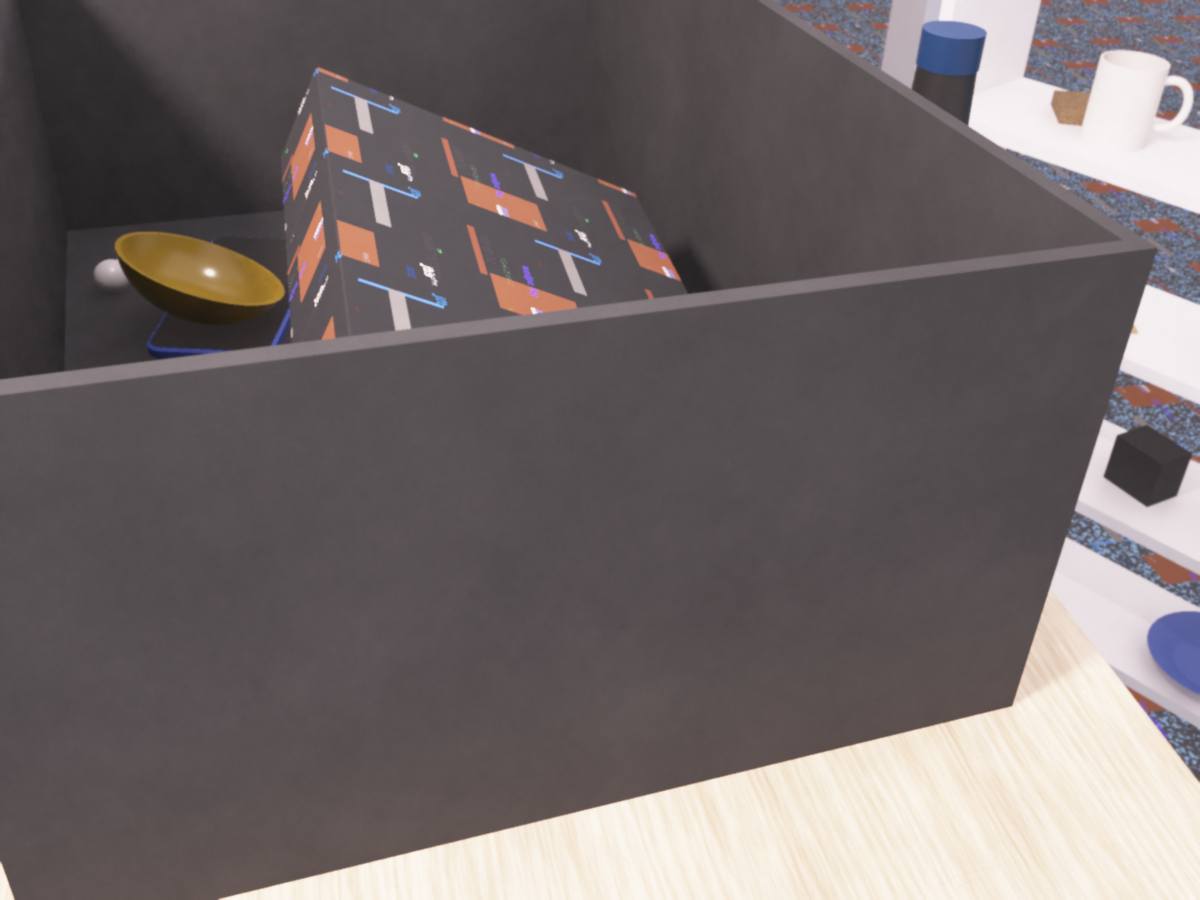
- The bulb located at (110, 277) — depth, in cm? Just the number.
= 80.8
- Could you tell me how far apart the bowl located at (197, 277) and the bulb located at (110, 277) really are, in cm? Just the number.
= 5.7
- For the spot at pixel (435, 142) and the bowl located at (197, 277), whose distance to the camera is larger?
= bowl located at (197, 277)
- How far does the spot at pixel (125, 223) lie from the point of view of this shot, in cm? Just the number.
= 90.8
